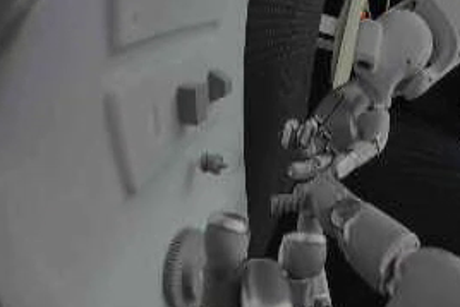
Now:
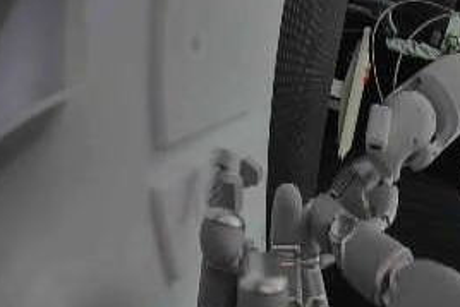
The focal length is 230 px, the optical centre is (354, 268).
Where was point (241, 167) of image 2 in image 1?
[208, 78]
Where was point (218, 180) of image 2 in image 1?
[182, 88]
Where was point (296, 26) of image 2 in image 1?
out of view
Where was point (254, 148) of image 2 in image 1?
[225, 61]
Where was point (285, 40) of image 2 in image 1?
out of view
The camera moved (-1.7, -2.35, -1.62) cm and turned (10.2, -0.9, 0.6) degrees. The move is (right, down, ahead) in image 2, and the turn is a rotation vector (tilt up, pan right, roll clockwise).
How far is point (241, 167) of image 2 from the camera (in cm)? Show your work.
Match in image 1: (208, 78)
Lens distortion: too large to triangulate
Depth: about 17.1 cm
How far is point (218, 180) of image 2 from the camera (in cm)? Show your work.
Match in image 1: (182, 88)
Lens distortion: too large to triangulate
Depth: about 14.2 cm
